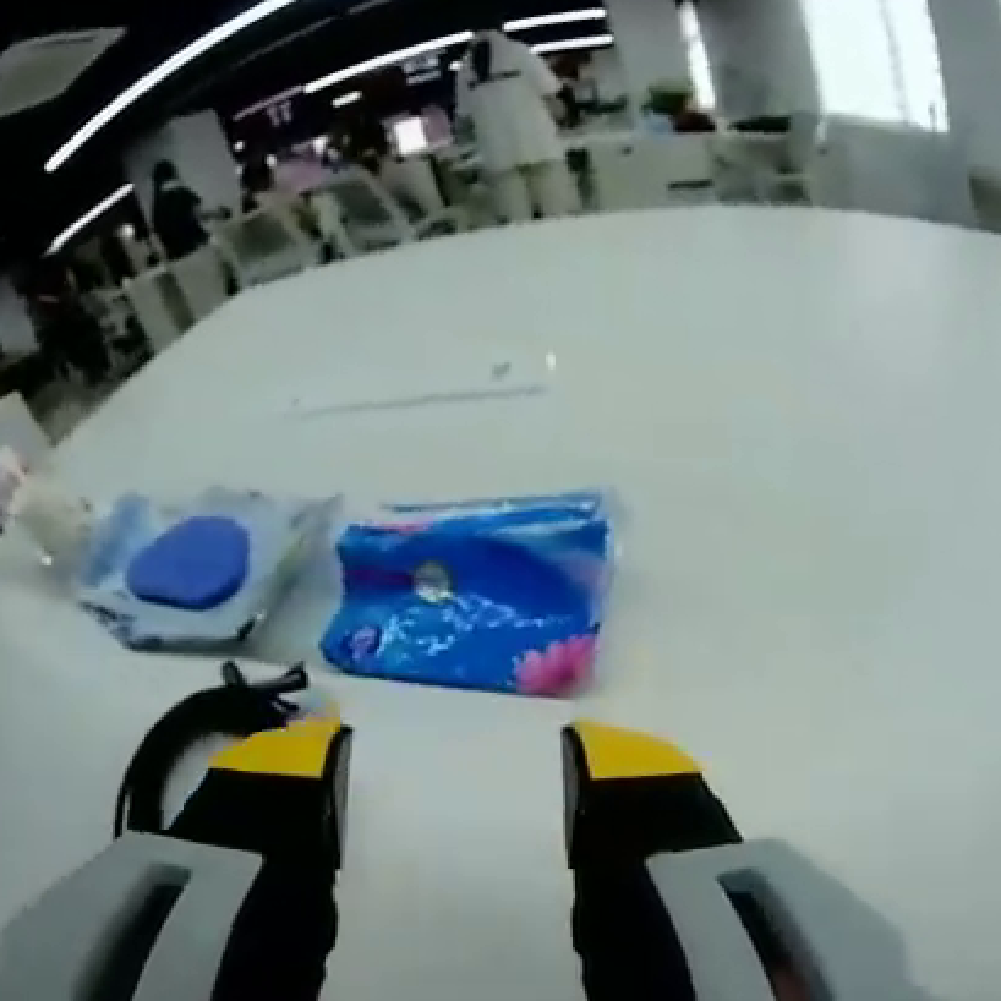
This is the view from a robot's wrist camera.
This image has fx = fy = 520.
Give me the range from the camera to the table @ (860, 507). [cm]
20.6 centimeters
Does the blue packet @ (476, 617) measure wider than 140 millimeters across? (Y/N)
N
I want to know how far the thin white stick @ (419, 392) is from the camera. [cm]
41.6 centimeters
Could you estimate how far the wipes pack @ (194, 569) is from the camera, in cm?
29.6 centimeters
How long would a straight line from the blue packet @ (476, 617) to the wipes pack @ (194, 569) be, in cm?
18.6 centimeters
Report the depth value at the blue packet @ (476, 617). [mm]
218 millimeters
